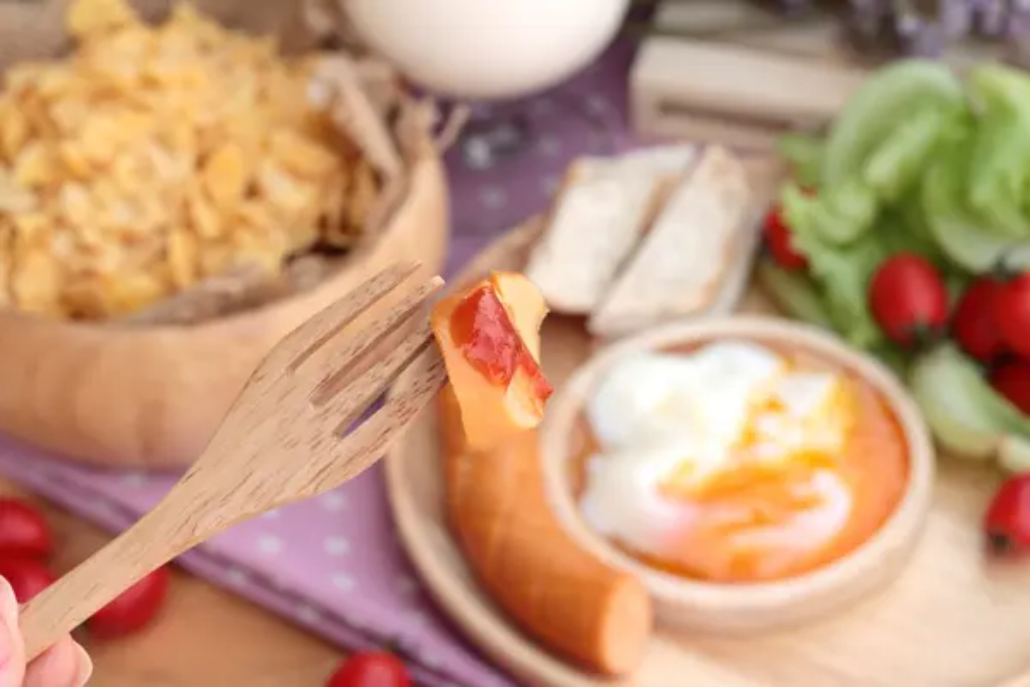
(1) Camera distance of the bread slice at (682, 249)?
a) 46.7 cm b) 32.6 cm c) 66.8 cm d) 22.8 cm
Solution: c
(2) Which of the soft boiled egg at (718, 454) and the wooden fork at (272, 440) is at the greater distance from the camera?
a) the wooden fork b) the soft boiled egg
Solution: b
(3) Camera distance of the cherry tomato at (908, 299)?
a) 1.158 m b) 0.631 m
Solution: b
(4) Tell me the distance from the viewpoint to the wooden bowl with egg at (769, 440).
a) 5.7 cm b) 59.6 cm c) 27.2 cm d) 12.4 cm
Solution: b
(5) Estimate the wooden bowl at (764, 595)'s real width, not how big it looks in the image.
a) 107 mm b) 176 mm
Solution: a
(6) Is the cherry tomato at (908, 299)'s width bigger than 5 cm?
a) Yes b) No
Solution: b
